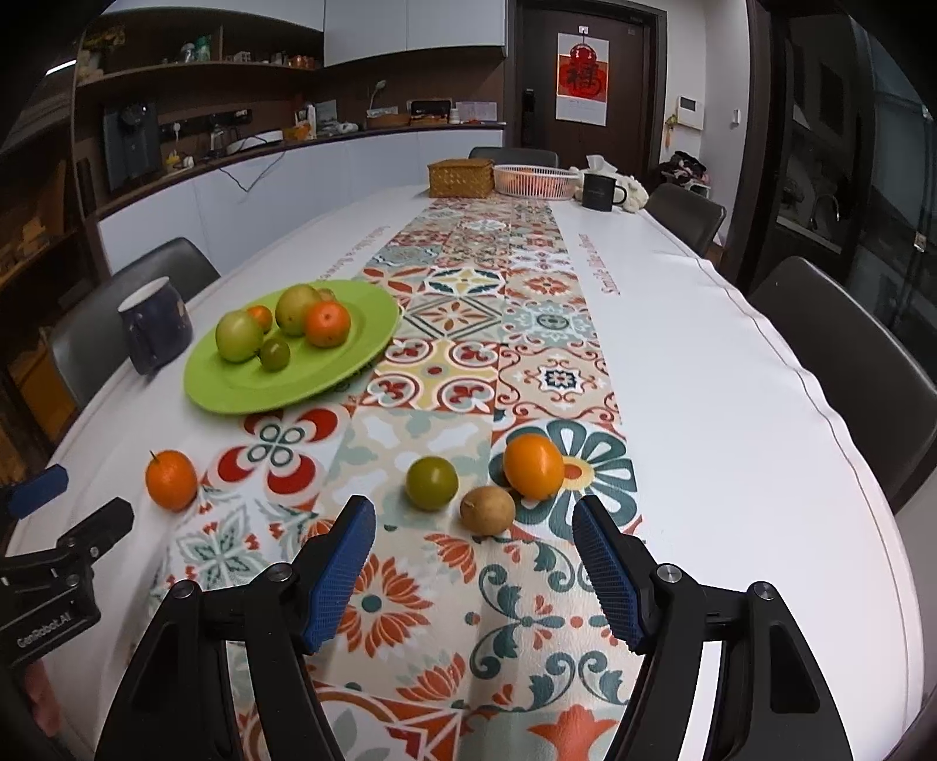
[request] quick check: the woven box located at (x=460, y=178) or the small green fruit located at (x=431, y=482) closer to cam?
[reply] Of the woven box located at (x=460, y=178) and the small green fruit located at (x=431, y=482), the camera is closer to the small green fruit.
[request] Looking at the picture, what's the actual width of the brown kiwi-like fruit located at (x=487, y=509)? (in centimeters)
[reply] The real-world width of the brown kiwi-like fruit located at (x=487, y=509) is close to 2.8 centimeters.
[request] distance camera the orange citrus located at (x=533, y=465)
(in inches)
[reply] Along the camera's viewing axis, the orange citrus located at (x=533, y=465) is 7.3 inches out.
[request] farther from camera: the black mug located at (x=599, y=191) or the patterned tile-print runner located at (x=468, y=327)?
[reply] When the black mug located at (x=599, y=191) and the patterned tile-print runner located at (x=468, y=327) are compared by camera distance, the farther is the black mug.
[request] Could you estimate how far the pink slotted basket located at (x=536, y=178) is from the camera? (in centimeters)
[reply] The pink slotted basket located at (x=536, y=178) sits 80.8 centimeters from the camera.
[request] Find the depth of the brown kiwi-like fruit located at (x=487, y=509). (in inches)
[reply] The camera sees the brown kiwi-like fruit located at (x=487, y=509) at a depth of 6.6 inches.
